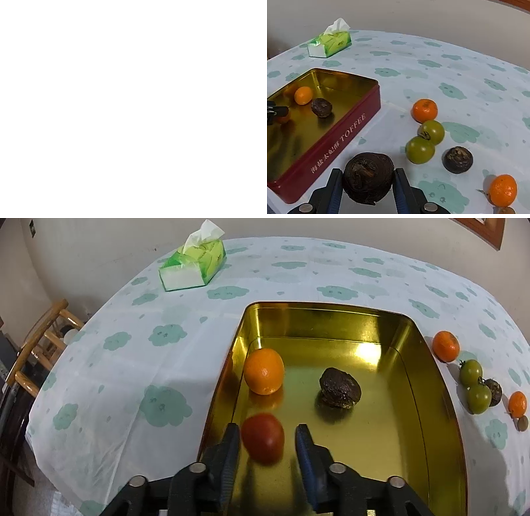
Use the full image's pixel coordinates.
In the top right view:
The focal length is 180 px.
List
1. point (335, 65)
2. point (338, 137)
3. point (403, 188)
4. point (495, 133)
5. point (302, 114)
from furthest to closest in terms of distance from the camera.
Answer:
point (335, 65), point (302, 114), point (495, 133), point (338, 137), point (403, 188)

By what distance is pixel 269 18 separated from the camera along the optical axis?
1514mm

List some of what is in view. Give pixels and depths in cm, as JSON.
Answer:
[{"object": "gold-lined red toffee tin", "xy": [339, 131], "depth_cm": 22.2}, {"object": "dark wrinkled fruit", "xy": [368, 177], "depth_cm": 10.3}, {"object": "green tissue box", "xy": [329, 42], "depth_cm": 52.0}]

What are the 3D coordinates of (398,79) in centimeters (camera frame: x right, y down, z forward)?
(0.1, -6.4, 40.7)

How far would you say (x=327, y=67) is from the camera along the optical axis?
0.469m

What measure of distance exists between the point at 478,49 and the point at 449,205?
0.769m

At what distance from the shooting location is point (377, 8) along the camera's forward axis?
92.5cm

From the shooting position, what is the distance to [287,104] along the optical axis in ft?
1.032

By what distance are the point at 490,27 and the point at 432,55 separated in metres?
0.402

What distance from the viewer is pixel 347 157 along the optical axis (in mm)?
234

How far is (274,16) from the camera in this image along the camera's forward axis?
1.456 meters

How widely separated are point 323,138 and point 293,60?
0.484m

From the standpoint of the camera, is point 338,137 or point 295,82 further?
point 295,82

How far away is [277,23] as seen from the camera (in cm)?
148.8

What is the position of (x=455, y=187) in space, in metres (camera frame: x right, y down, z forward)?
(0.076, 0.097, 0.202)

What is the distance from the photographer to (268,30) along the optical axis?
5.441ft

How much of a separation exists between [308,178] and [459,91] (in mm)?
328

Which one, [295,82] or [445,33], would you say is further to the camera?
[445,33]
